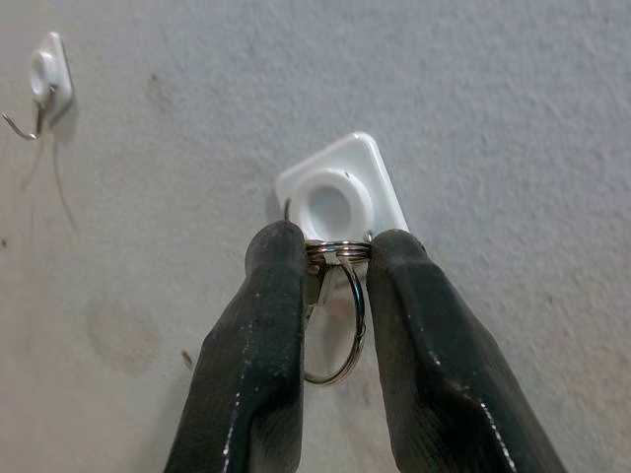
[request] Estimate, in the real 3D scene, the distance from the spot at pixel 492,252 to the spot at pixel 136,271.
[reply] 17.1 cm
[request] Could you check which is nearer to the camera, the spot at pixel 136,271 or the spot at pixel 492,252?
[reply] Should be the spot at pixel 492,252.
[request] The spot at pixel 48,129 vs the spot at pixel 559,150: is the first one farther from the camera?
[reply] yes
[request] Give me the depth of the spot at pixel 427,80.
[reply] About 11.2 cm.
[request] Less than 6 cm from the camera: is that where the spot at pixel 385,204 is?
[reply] no
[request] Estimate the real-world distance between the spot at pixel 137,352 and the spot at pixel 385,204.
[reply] Roughly 16.6 cm in a straight line.
